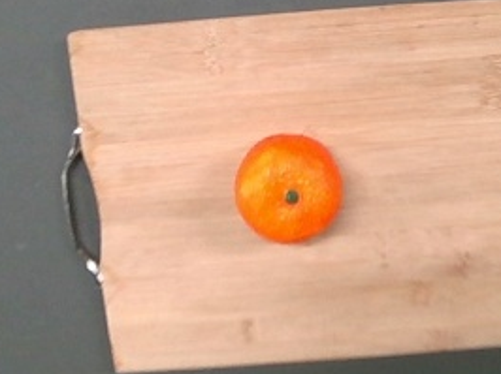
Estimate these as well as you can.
(1) Compute the depth of the orange in camera coordinates.
Solution: 43.5 centimeters
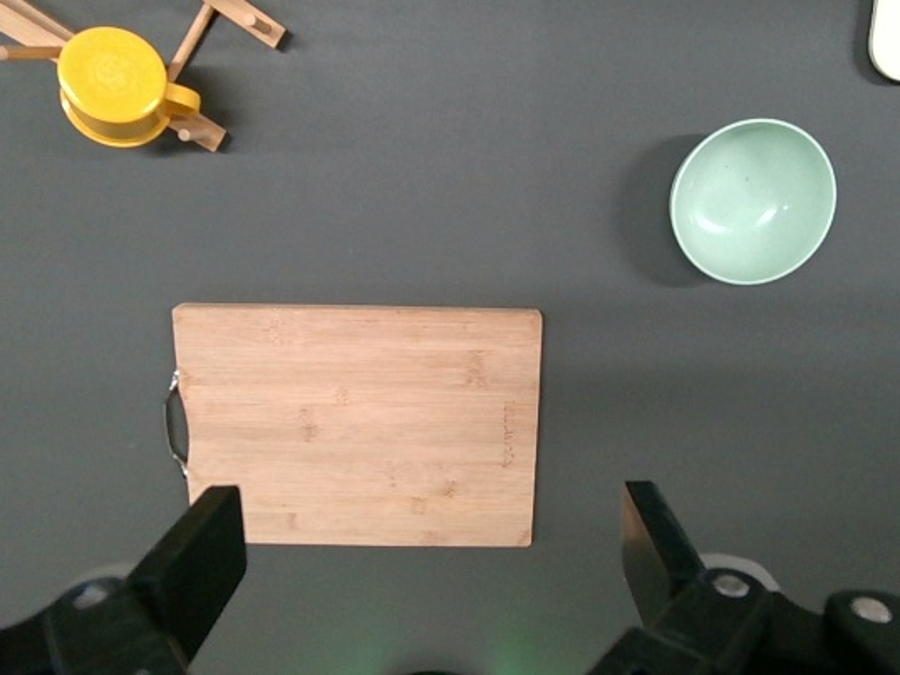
(2) Compute the depth of the pale green bowl in camera coordinates.
Solution: 56.6 centimeters
